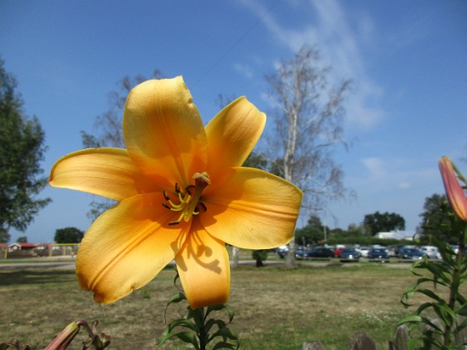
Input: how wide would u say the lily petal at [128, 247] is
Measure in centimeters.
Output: Around 5.5 centimeters
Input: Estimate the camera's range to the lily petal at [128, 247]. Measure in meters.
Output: Around 0.367 meters
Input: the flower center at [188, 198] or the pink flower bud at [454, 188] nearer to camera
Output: The flower center
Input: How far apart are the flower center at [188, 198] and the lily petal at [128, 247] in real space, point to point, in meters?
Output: Around 0.058 meters
